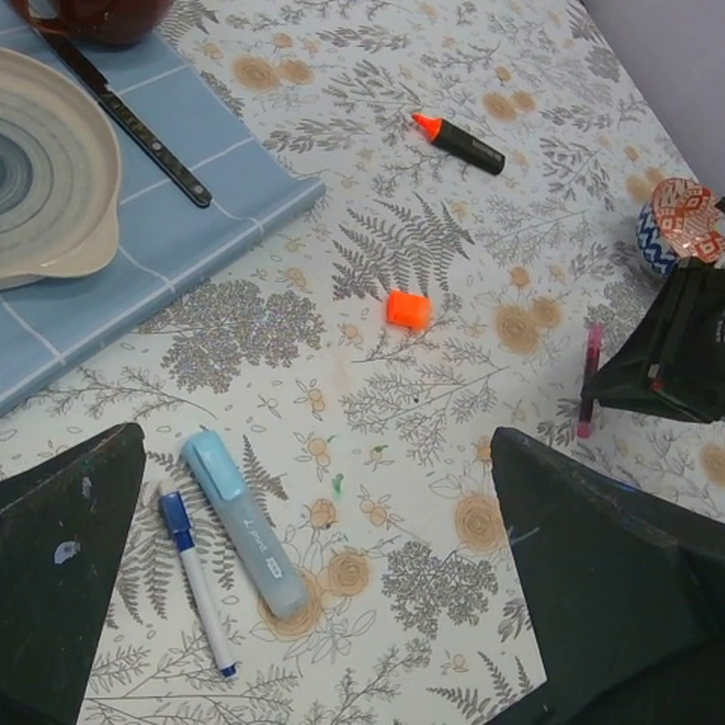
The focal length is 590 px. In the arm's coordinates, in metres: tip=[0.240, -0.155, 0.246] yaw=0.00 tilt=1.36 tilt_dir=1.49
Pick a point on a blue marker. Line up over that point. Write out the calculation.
Blue marker: pixel (265, 559)
Where the gripper would land: (181, 564)
Offset right in the image ≈ 0.046 m
Offset up in the image ≈ 0.004 m
Image right, in the arm's axes = (cos(yaw), sin(yaw)) = (cos(0.00), sin(0.00)) = (1.000, 0.000)
Image up, in the arm's axes = (-sin(yaw), cos(yaw)) = (0.000, 1.000)
Move = offset right × image right + offset up × image up = 0.046 × (1.000, 0.000) + 0.004 × (0.000, 1.000) = (0.046, 0.004) m
Goal = tip + move = (0.240, -0.155) + (0.046, 0.004) = (0.286, -0.151) m
Distance to move = √(0.046² + 0.004²) = 0.046 m
Lined up before moving (within 0.02 m)? 0.046 ≥ 0.02, so no
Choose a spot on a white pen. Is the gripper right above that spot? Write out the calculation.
White pen: pixel (171, 499)
Where the gripper would land: (181, 564)
Offset right in the image ≈ -0.011 m
Offset up in the image ≈ 0.033 m
Image right, in the arm's axes = (cos(yaw), sin(yaw)) = (cos(0.00), sin(0.00)) = (1.000, 0.000)
Image up, in the arm's axes = (-sin(yaw), cos(yaw)) = (0.000, 1.000)
Move = offset right × image right + offset up × image up = -0.011 × (1.000, 0.000) + 0.033 × (0.000, 1.000) = (-0.011, 0.033) m
Goal = tip + move = (0.240, -0.155) + (-0.011, 0.033) = (0.229, -0.122) m
Distance to move = √((-0.011)² + 0.033²) = 0.035 m
Lined up (within 0.02 m)? 0.035 ≥ 0.02, so no
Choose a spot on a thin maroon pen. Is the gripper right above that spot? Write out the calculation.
Thin maroon pen: pixel (594, 348)
Where the gripper would land: (181, 564)
Offset right in the image ≈ 0.329 m
Offset up in the image ≈ 0.198 m
Image right, in the arm's axes = (cos(yaw), sin(yaw)) = (cos(0.00), sin(0.00)) = (1.000, 0.000)
Image up, in the arm's axes = (-sin(yaw), cos(yaw)) = (0.000, 1.000)
Move = offset right × image right + offset up × image up = 0.329 × (1.000, 0.000) + 0.198 × (0.000, 1.000) = (0.329, 0.198) m
Goal = tip + move = (0.240, -0.155) + (0.329, 0.198) = (0.569, 0.043) m
Distance to move = √(0.329² + 0.198²) = 0.384 m
Lined up (within 0.02 m)? 0.384 ≥ 0.02, so no
